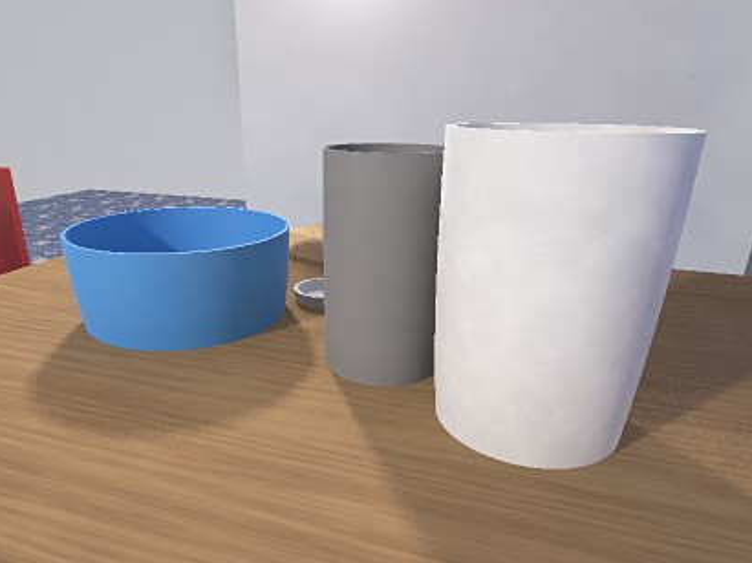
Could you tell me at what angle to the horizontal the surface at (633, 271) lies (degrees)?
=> around 89 degrees
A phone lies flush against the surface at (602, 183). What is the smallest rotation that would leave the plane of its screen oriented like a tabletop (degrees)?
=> around 90 degrees
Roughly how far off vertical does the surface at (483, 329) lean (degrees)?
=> around 2 degrees
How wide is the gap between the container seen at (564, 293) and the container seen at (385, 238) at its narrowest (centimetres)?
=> around 0.8 centimeters
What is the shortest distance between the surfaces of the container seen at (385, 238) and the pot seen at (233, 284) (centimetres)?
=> around 5.6 centimeters
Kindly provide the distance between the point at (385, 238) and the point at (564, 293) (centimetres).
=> around 11.3 centimeters
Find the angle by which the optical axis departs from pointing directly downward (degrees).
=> around 72 degrees
